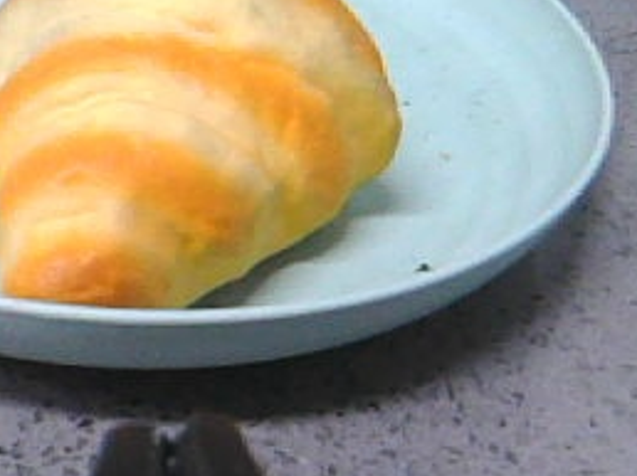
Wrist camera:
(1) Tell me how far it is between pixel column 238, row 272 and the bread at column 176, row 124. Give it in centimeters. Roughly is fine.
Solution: 3
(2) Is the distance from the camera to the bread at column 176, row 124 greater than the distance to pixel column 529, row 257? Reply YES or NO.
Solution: NO
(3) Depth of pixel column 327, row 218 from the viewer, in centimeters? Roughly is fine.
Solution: 23
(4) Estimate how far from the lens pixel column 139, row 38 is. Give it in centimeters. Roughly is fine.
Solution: 21
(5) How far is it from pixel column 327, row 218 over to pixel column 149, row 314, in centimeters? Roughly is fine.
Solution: 6
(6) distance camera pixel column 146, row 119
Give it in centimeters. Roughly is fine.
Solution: 20
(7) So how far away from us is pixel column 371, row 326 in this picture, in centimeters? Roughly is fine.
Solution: 20
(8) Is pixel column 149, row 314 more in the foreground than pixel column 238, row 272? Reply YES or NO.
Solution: YES
